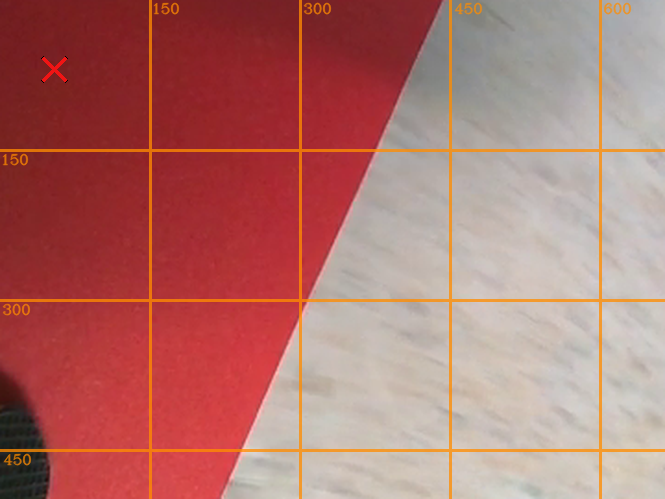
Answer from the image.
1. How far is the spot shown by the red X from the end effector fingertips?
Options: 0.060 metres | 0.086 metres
0.060 metres
